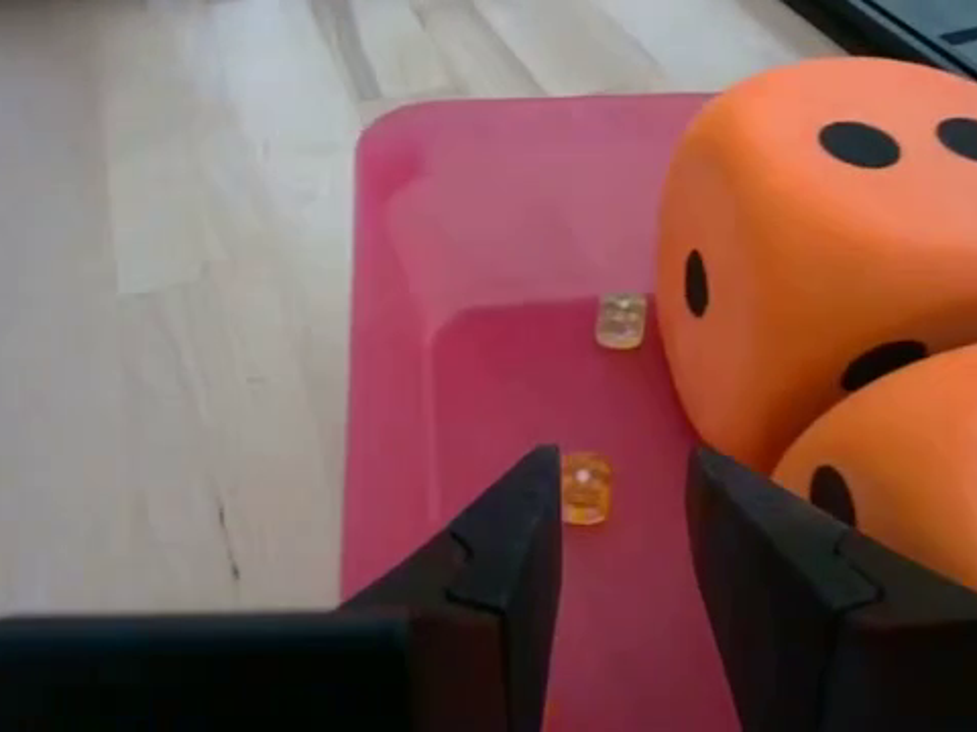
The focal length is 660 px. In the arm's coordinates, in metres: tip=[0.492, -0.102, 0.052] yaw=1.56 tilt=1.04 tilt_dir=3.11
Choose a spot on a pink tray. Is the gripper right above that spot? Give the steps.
Pink tray: pixel (493, 297)
Spot straight below the gripper: (603, 607)
Error right in the image ≈ -0.033 m
Error up in the image ≈ 0.098 m
Image right, in the arm's axes = (cos(yaw), sin(yaw)) = (cos(1.56), sin(1.56)) = (0.011, 1.000)
Image up, in the arm's axes = (-sin(yaw), cos(yaw)) = (-1.000, 0.011)
Move = error right × image right + error up × image up = -0.033 × (0.011, 1.000) + 0.098 × (-1.000, 0.011) = (-0.098, -0.032) m
Goal = tip + move = (0.492, -0.102) + (-0.098, -0.032) = (0.394, -0.134) m
Length of the move = √((-0.098)² + (-0.032)²) = 0.103 m
Lined up (within 0.02 m)? 0.103 ≥ 0.02, so no
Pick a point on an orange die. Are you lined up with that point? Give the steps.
Orange die: pixel (886, 226)
Spot straight below the gripper: (603, 607)
Error right in the image ≈ 0.046 m
Error up in the image ≈ 0.041 m
Image right, in the arm's axes = (cos(yaw), sin(yaw)) = (cos(1.56), sin(1.56)) = (0.011, 1.000)
Image up, in the arm's axes = (-sin(yaw), cos(yaw)) = (-1.000, 0.011)
Move = error right × image right + error up × image up = 0.046 × (0.011, 1.000) + 0.041 × (-1.000, 0.011) = (-0.040, 0.046) m
Goal = tip + move = (0.492, -0.102) + (-0.040, 0.046) = (0.452, -0.056) m
Length of the move = √((-0.040)² + 0.046²) = 0.061 m
Lined up (within 0.02 m)? 0.061 ≥ 0.02, so no
